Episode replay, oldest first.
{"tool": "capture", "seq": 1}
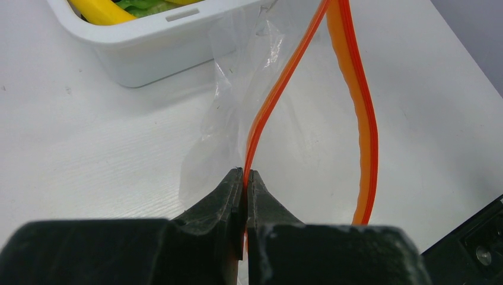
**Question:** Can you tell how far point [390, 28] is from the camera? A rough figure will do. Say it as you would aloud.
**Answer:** Five hundred eighty millimetres

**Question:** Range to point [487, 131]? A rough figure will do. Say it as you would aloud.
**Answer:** Five hundred forty-four millimetres

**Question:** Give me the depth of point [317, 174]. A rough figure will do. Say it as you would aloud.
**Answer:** Four hundred ten millimetres

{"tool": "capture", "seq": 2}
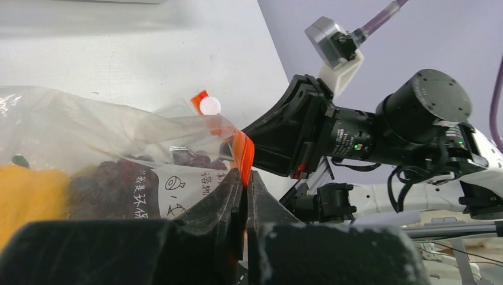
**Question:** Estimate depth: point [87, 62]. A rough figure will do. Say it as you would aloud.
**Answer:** Three hundred thirty-three millimetres

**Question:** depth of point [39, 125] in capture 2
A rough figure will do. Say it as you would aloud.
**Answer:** Two hundred sixty-nine millimetres

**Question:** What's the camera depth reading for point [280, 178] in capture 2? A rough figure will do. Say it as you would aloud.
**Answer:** Six hundred thirty millimetres

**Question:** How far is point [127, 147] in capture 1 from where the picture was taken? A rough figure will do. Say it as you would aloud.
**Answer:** Three hundred fifty-two millimetres

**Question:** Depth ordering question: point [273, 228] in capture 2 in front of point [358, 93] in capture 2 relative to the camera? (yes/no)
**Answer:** Yes

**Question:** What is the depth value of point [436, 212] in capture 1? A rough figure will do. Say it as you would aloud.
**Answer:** Four hundred forty-three millimetres

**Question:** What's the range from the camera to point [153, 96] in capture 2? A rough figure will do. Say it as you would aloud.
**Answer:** Four hundred one millimetres

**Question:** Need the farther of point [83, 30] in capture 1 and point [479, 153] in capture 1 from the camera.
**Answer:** Point [479, 153] in capture 1

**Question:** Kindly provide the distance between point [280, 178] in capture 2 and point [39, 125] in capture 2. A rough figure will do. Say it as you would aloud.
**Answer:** Four hundred seventy-six millimetres

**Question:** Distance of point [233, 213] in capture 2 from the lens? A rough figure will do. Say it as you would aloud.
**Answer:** Eighty-eight millimetres

